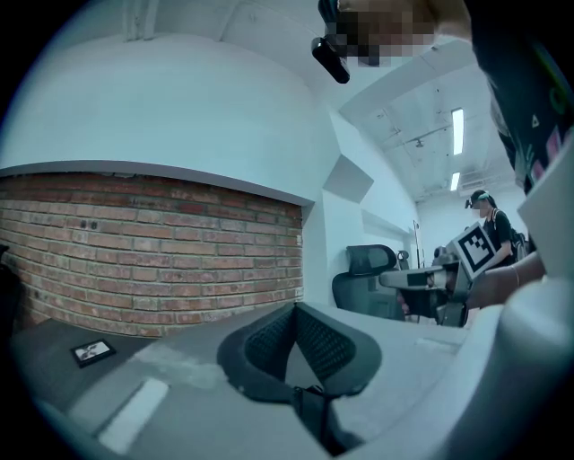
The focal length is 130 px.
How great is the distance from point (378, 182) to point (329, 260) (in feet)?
4.298

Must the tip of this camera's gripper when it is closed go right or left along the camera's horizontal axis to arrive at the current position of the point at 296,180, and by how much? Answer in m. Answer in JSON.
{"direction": "right", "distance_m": 0.033}

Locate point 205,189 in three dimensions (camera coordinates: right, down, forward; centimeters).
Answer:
(-38.0, -19.6, 55.0)

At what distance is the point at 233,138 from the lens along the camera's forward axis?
516 millimetres

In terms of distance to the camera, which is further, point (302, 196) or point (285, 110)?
point (285, 110)

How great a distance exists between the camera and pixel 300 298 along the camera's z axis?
736mm

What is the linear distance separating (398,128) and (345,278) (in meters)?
2.534

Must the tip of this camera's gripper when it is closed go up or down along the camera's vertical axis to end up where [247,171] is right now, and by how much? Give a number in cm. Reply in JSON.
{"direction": "up", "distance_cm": 31.3}

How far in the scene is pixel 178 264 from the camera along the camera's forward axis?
1.475 feet

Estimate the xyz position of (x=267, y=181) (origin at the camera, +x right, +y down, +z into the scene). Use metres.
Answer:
(-0.095, -0.230, 0.587)

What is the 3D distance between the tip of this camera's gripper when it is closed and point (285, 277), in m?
0.630

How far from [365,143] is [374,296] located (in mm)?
1846

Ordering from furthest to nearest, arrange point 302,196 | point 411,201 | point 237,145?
point 411,201, point 302,196, point 237,145

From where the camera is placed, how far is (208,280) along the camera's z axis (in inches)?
19.83

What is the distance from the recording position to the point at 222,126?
491 millimetres

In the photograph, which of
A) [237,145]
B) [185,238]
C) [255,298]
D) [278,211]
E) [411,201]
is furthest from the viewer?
[411,201]

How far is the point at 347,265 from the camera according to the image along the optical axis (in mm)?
717

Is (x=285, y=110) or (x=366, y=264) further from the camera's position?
(x=285, y=110)

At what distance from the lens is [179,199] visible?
48.2 cm

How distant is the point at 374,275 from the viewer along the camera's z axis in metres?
0.646

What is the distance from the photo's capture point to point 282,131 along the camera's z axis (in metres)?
0.690

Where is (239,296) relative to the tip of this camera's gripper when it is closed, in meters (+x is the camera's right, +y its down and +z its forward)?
(-0.234, 0.243, 0.451)

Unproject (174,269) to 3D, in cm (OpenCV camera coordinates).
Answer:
(-45.6, 15.2, 43.6)

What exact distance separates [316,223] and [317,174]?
0.282 m

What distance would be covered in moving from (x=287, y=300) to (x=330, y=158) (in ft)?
2.631

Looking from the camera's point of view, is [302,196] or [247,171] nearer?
[247,171]

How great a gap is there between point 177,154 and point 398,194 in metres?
2.651
